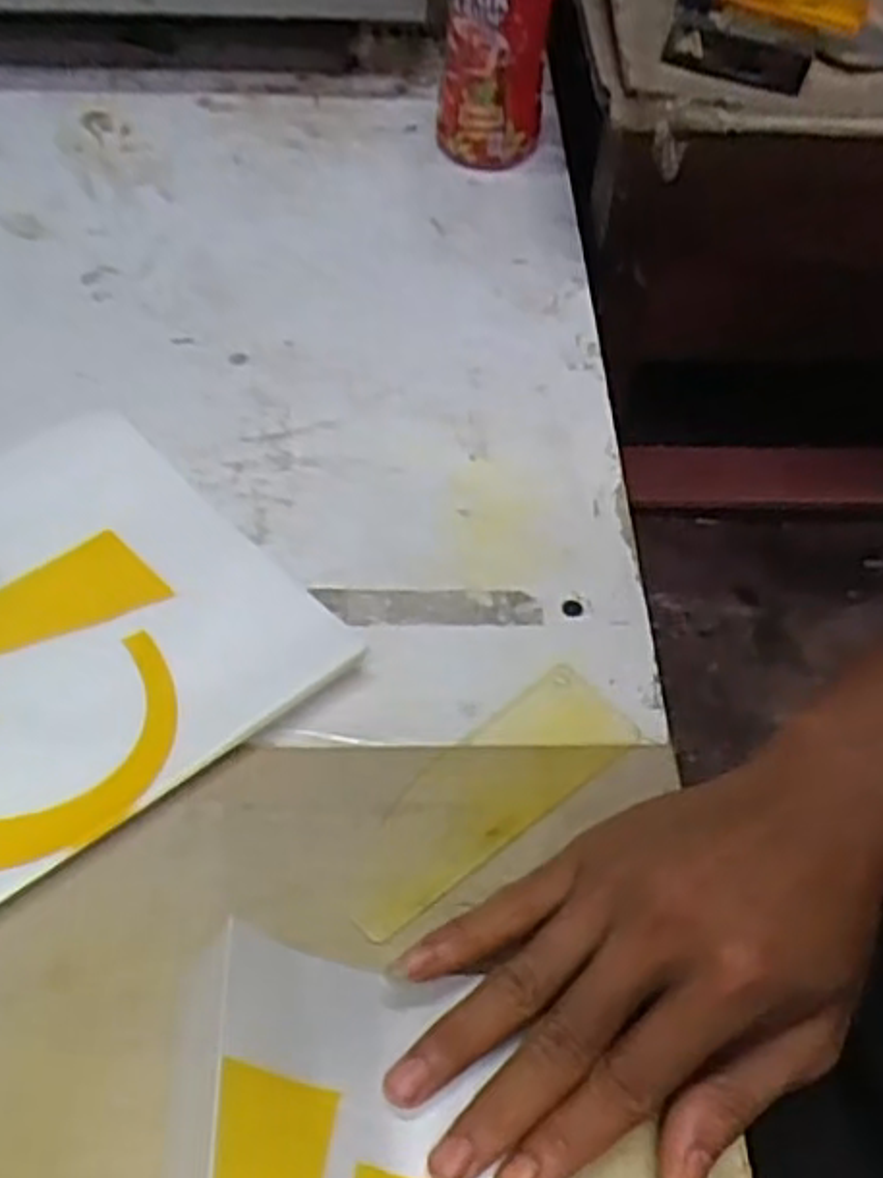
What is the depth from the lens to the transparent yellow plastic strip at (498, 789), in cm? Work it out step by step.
Edge pixels: (353, 919), (618, 709)
True size parallel to the image plane ~ 11.6 cm
Apparent size = sqrt((618 - 353)**2 + (919 - 709)**2) = 338 px
Focal length ~ 1090 px
Distance = focal length * true size / apparent size = 1090 * 11.6 / 338 = 37.4 cm
